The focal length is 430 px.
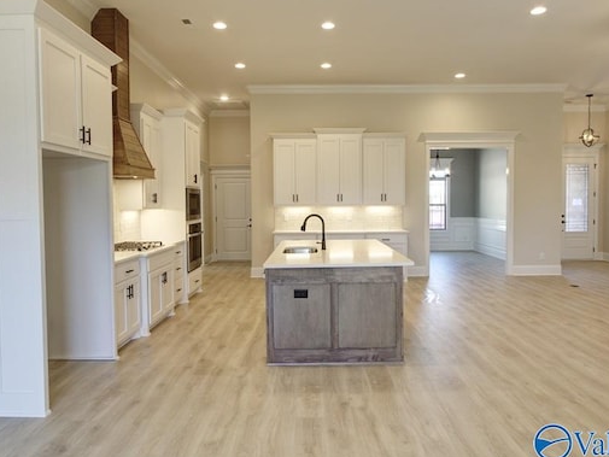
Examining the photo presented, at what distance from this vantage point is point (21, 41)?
2728mm

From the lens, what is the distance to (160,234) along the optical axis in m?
5.84

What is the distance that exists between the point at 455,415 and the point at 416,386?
1.53 feet

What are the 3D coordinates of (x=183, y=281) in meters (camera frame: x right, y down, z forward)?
(-1.69, 0.74, 5.99)

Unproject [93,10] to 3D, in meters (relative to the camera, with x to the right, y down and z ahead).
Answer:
(-2.25, -2.33, 4.48)

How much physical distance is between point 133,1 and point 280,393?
4.08 meters

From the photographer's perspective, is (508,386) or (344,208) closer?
(508,386)

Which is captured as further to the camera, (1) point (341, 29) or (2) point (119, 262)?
(1) point (341, 29)

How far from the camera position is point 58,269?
3843mm

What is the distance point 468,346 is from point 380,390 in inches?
54.9

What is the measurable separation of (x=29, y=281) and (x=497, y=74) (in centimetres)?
725

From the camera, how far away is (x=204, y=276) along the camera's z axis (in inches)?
326

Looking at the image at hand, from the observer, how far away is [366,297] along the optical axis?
3.75m

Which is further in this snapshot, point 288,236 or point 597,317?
point 288,236

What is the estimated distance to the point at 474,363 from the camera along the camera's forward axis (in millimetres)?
3831

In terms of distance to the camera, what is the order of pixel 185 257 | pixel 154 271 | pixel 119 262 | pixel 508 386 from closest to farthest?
pixel 508 386 < pixel 119 262 < pixel 154 271 < pixel 185 257

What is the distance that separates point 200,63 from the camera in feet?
21.1

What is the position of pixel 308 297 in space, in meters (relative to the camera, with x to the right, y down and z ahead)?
(0.03, 0.59, 3.73)

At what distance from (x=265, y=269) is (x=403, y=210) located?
4.87 m

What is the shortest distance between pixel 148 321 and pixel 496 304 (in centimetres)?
446

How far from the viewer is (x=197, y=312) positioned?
18.5 ft

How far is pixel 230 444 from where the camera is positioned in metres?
2.58

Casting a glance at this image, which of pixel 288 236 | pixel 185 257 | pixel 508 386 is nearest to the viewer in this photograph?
pixel 508 386
